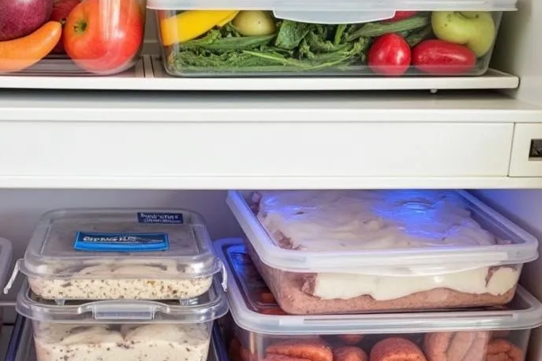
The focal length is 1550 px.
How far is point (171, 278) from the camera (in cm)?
117.1
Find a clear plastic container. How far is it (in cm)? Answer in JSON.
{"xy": [327, 33], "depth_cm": 113.4}
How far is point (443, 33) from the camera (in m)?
1.137
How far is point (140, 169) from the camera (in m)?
1.097
